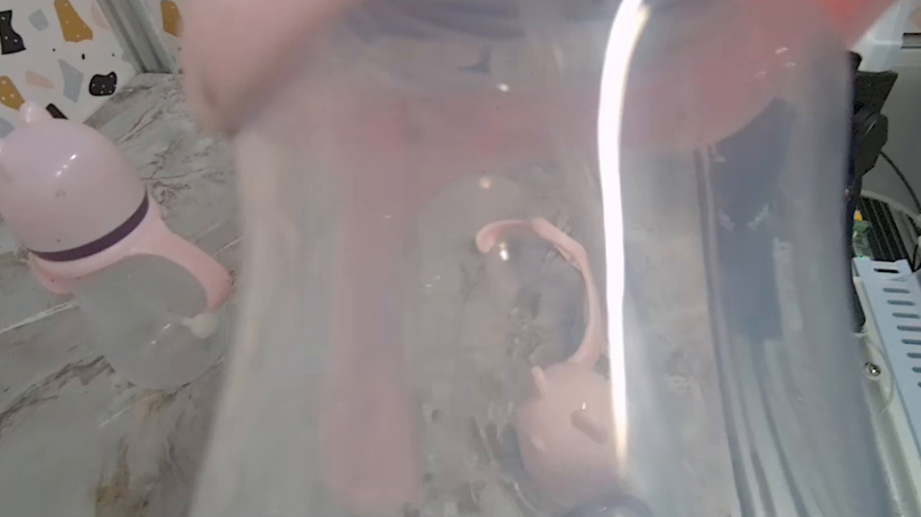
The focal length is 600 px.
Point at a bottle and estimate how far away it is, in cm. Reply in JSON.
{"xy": [148, 284], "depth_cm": 38.1}
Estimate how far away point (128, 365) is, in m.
0.42
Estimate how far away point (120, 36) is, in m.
0.78
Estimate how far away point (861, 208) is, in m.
0.51
